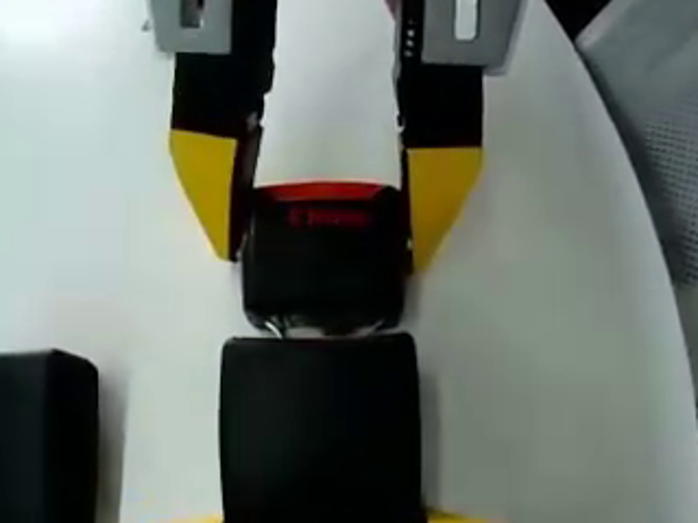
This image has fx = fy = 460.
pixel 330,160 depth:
17.6 centimetres
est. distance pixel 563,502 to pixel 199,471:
11.2 centimetres
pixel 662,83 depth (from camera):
18.5 centimetres
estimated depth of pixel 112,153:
18.0 centimetres
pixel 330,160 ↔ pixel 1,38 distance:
29.2 centimetres
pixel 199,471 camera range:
12.2 centimetres
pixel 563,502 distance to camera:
11.8 centimetres
